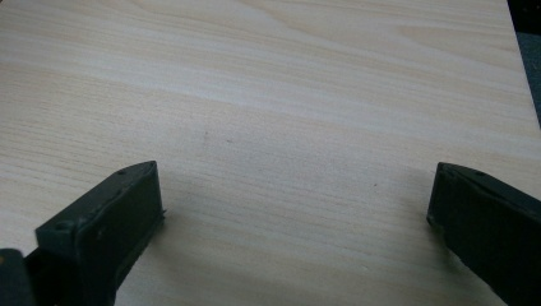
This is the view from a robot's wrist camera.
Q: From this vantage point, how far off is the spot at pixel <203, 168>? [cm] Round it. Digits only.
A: 11
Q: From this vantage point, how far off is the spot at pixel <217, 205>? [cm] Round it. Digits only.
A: 10
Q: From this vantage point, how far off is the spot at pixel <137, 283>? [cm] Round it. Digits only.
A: 8
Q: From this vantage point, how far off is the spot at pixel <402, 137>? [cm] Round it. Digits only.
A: 11
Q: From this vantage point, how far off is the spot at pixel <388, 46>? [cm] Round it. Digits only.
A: 13
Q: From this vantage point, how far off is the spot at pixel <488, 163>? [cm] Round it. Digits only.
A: 11
